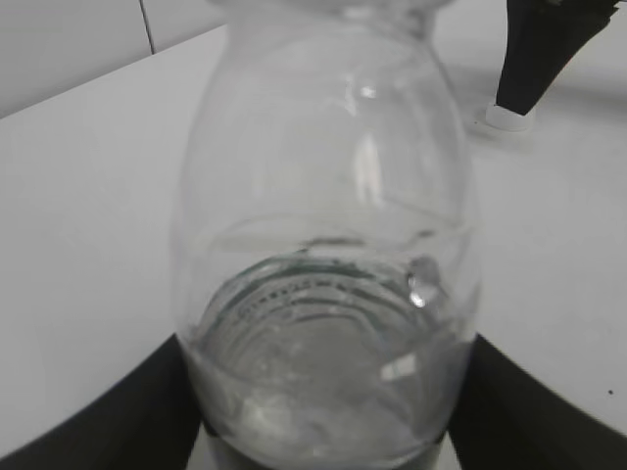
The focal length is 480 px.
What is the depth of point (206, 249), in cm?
24.8
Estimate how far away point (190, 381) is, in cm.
10.6
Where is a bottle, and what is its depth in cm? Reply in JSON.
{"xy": [325, 259], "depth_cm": 23.8}
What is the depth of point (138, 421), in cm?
8.1
